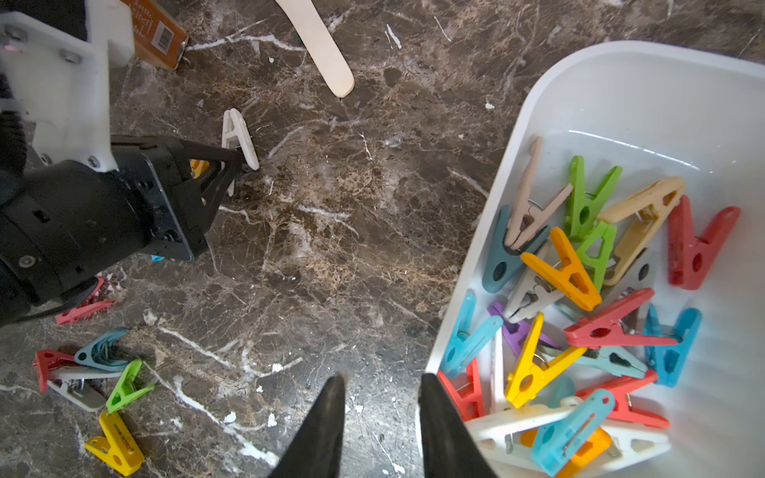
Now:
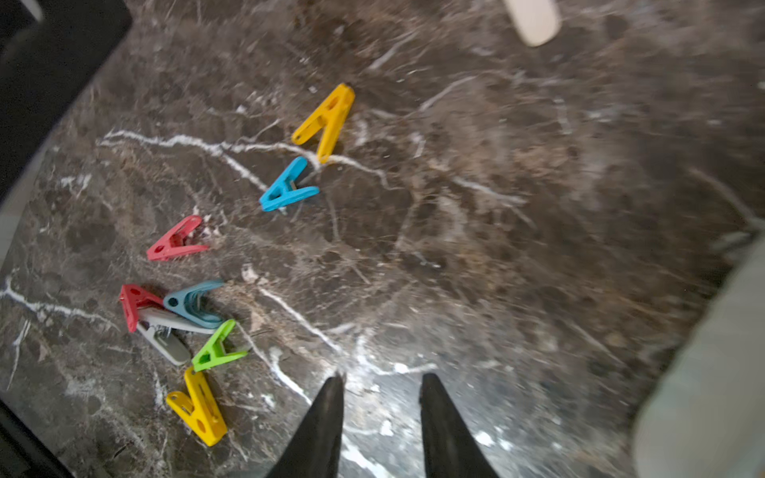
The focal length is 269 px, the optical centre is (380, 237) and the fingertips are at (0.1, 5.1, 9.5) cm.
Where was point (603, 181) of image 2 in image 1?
[398, 190]
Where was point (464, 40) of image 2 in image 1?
[293, 99]
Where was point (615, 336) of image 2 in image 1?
[420, 304]
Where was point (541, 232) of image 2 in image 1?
[363, 237]
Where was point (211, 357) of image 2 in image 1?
[121, 397]
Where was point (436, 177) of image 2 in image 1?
[285, 208]
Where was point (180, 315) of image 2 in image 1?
[90, 366]
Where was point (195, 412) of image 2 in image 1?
[111, 449]
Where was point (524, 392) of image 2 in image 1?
[366, 363]
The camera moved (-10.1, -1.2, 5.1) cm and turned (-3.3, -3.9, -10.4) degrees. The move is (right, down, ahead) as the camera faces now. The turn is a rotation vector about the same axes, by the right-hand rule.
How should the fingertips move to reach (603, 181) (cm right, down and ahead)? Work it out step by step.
Same point in image 1: (398, 190)
Lens distortion: small
With the camera's turn undone = (398, 190) rotated by (3.3, 3.9, 10.4) degrees = (427, 179)
Shift in x = 427 - 603 = -176 px
Pixels from centre = 427 - 380 = 47 px
Depth = (focal length × move right - pixels from centre × move ahead) / shift = (269 × (-10.1) - 47 × 5.1) / (-176) = (-2716.9 - 239.7) / (-176) = -2956.6 / (-176) = 16.8 cm
Right of the camera ≈ 14.0 cm
Down from the camera ≈ -3.3 cm
Offset = (right, down, depth) - fingertips = (14.0, -3.3, 16.8) - (0.1, 5.1, 9.5) = (13.9, -8.4, 7.3) cm
Would the fingertips close on that exact spot? no
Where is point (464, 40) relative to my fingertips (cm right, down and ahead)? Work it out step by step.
Same point in image 1: (293, 99)
Lens distortion: small
With the camera's turn undone = (293, 99) rotated by (3.3, 3.9, 10.4) degrees = (338, 69)
Shift in x = 338 - 464 = -126 px
Pixels from centre = 338 - 380 = -42 px
Depth = (focal length × move right - pixels from centre × move ahead) / shift = (269 × (-10.1) - (-42) × 5.1) / (-126) = (-2716.9 - (-214.2)) / (-126) = -2502.7 / (-126) = 19.9 cm
Right of the camera ≈ 6.3 cm
Down from the camera ≈ -13.6 cm
Offset = (right, down, depth) - fingertips = (6.3, -13.6, 19.9) - (0.1, 5.1, 9.5) = (6.2, -18.7, 10.4) cm
Would the fingertips close on that exact spot? no
